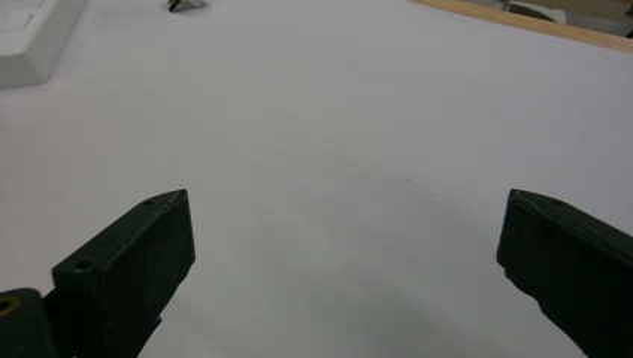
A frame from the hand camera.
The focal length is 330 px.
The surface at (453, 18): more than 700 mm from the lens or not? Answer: No
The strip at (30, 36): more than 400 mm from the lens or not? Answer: No
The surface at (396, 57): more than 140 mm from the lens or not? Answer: Yes
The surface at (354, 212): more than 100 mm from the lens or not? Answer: Yes
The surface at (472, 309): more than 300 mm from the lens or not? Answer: No
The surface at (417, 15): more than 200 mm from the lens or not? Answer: Yes
